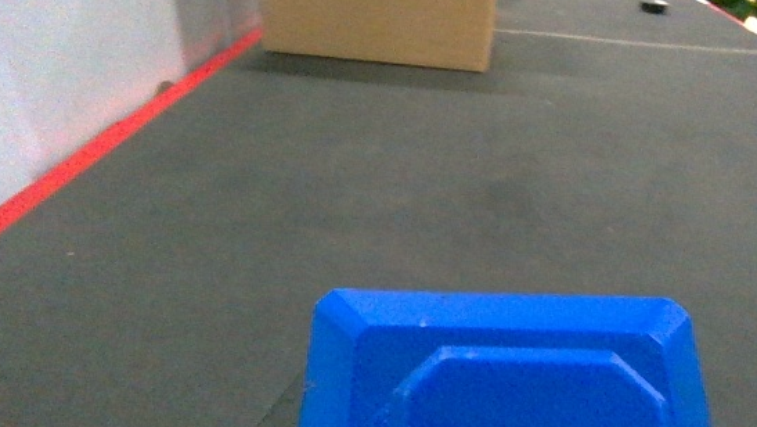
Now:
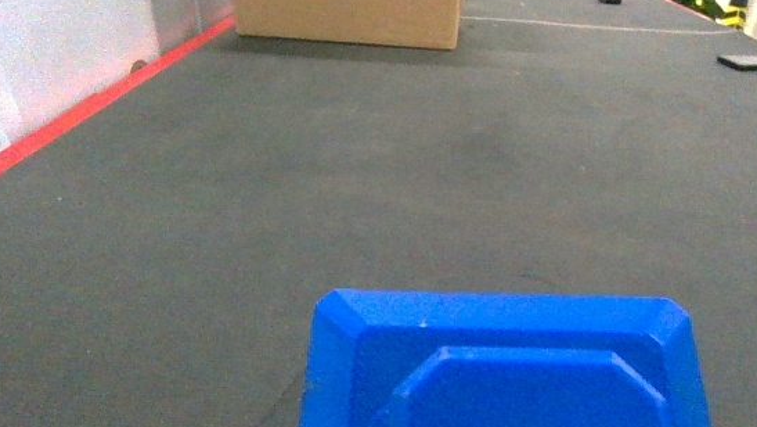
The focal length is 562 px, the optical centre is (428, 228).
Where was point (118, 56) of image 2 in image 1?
[143, 78]
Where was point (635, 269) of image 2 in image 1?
hidden
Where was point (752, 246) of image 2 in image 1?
out of view
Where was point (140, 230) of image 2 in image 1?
[147, 297]
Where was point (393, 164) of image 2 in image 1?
[411, 218]
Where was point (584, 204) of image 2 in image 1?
[609, 277]
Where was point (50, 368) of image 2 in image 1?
out of view
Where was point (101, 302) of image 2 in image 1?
[100, 388]
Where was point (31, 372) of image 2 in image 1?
out of view
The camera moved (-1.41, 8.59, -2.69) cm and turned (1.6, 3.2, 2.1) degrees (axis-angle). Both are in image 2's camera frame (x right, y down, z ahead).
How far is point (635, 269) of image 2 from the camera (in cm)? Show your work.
In image 1: hidden, so can't triangulate
Estimated depth ≈ 50.9 cm
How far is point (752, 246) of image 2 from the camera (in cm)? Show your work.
In image 1: out of view, so can't triangulate
Estimated depth ≈ 55.5 cm
